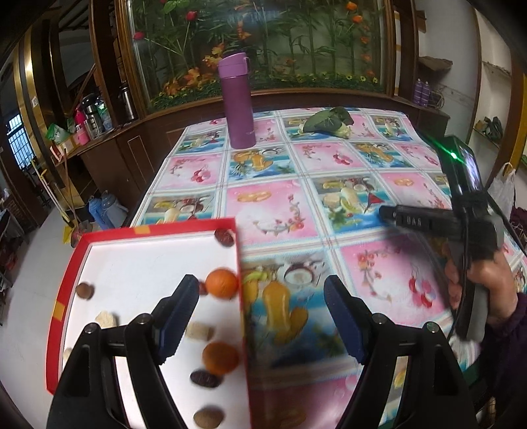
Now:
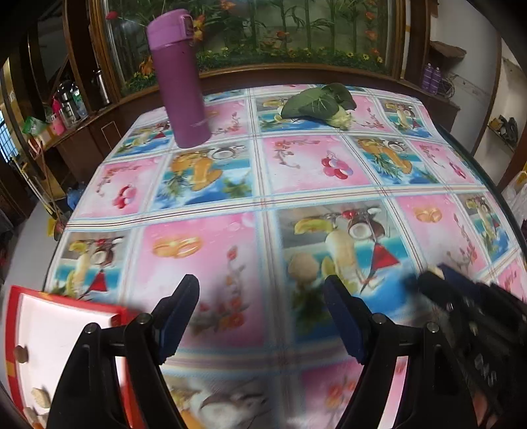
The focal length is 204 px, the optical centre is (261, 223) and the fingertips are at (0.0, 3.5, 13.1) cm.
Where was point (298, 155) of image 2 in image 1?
[318, 153]
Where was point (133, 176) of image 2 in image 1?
[202, 164]
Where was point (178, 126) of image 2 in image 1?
[234, 133]
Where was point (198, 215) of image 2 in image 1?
[264, 182]
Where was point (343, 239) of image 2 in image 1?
[350, 191]
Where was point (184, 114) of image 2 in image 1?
[242, 125]
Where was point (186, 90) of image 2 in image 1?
[244, 109]
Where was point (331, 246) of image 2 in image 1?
[344, 193]
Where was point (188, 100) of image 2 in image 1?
[245, 115]
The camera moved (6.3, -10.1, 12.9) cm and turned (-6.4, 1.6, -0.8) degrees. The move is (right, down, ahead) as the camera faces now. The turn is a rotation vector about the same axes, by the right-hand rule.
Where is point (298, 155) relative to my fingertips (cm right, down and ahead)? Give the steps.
In image 1: (318, 153)
Lens distortion: too large to triangulate
Depth ≈ 26.1 cm
Right of the camera ≈ 5.0 cm
Down from the camera ≈ -9.1 cm
From the fingertips = (right, down, depth) - fingertips = (5.0, -9.1, 26.1) - (0.0, 3.5, 13.1) = (5.0, -12.6, 13.0) cm
Would the fingertips close on that exact spot? no
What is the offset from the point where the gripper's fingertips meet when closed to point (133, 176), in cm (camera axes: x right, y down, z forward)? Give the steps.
In image 1: (202, 164)
Lens distortion: too large to triangulate
Depth ≈ 26.5 cm
Right of the camera ≈ -19.9 cm
Down from the camera ≈ -7.3 cm
From the fingertips = (right, down, depth) - fingertips = (-19.9, -7.3, 26.5) - (0.0, 3.5, 13.1) = (-19.9, -10.8, 13.4) cm
Would the fingertips close on that exact spot? no
